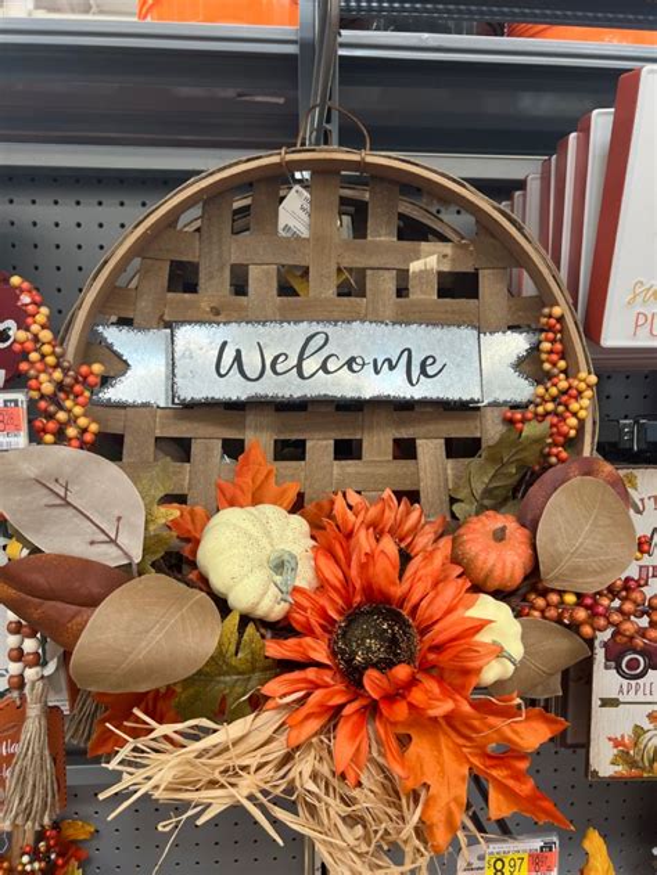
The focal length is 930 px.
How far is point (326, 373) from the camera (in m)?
0.722
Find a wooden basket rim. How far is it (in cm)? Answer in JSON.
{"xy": [323, 164], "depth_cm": 71.9}
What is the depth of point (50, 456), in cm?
61.2
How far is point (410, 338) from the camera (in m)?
0.732
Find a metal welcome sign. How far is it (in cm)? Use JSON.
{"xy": [315, 363], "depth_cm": 72.1}
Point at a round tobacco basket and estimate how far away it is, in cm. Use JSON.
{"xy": [337, 288], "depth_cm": 79.7}
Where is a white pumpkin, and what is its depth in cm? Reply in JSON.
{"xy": [257, 558], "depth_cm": 63.9}
